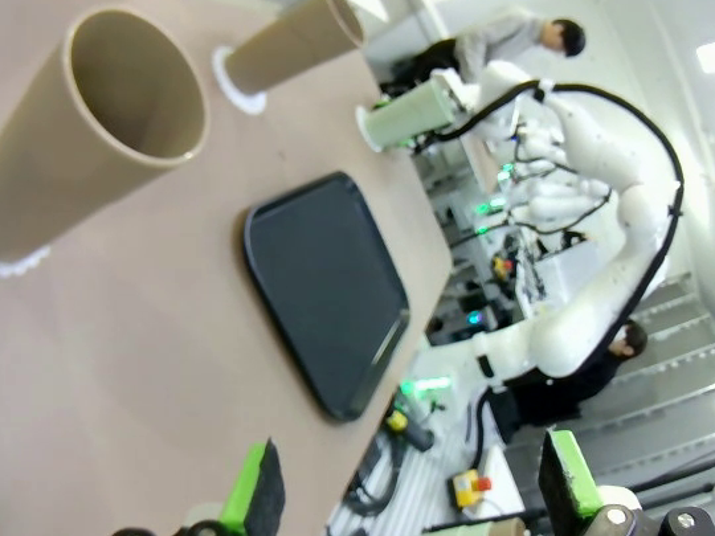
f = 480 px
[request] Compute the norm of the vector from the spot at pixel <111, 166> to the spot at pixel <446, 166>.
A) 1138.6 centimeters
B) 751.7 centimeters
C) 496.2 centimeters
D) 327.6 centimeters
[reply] D)
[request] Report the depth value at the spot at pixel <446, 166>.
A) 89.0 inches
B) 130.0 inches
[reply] B)
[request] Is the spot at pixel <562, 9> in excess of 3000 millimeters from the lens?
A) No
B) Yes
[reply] B)
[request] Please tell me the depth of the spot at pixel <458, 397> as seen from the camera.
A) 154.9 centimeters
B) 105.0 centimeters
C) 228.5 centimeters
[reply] B)
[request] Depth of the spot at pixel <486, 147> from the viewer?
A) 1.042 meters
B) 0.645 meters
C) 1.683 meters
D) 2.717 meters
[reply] D)
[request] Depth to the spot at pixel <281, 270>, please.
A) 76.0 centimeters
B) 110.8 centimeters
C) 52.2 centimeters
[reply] C)
